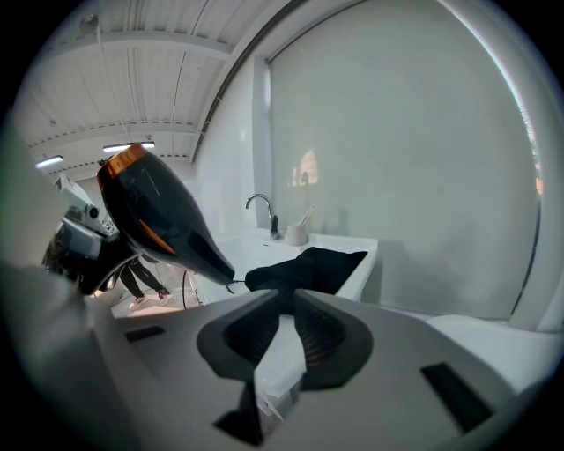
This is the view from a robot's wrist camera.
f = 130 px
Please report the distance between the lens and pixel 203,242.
15.3 cm

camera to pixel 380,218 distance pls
52.9 cm

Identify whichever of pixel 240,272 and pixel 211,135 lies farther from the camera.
Pixel 211,135

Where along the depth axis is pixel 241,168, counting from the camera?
108.3 cm

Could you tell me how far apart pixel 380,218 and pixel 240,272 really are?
76.1 cm

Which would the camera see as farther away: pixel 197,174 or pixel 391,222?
Pixel 197,174

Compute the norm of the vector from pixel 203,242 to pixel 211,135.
267.1 cm

